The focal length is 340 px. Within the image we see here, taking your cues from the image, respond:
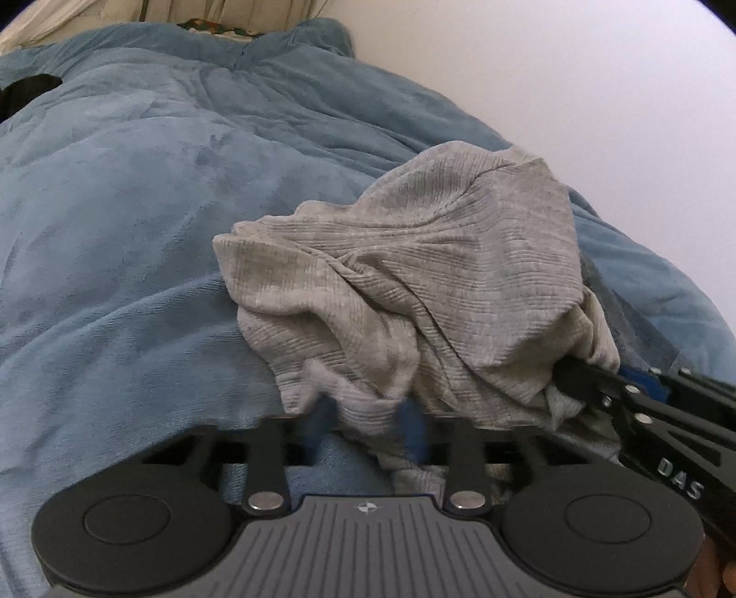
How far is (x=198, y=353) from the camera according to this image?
0.539 ft

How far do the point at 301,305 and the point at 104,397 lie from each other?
0.357 ft

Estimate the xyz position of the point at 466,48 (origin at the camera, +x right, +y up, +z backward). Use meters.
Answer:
(0.241, 0.701, -0.642)

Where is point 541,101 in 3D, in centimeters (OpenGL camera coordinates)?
(37.2, 48.7, -56.8)

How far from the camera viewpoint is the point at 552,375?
159 mm

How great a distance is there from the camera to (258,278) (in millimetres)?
163

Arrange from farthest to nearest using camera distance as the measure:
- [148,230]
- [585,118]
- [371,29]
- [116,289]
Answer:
1. [371,29]
2. [585,118]
3. [148,230]
4. [116,289]

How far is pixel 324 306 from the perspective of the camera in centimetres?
15.0

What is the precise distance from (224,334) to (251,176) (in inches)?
6.81

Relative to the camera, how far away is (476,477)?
0.218 ft

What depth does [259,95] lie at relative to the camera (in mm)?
700

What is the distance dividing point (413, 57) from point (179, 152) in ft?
2.780

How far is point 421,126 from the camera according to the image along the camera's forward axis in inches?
24.15

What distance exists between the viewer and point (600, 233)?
39.6 centimetres

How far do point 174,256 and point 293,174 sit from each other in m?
0.160

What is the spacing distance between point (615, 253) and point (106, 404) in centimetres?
52.3

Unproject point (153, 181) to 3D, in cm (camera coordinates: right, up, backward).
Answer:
(-17.5, 11.5, -21.9)

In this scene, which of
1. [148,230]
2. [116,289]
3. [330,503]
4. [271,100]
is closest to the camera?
[330,503]

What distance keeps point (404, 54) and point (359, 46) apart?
0.236 metres

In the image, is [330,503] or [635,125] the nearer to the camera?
[330,503]

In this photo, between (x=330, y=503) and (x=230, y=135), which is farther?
(x=230, y=135)

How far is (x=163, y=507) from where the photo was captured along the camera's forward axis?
0.170 feet

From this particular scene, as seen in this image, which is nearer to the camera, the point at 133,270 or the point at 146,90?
the point at 133,270
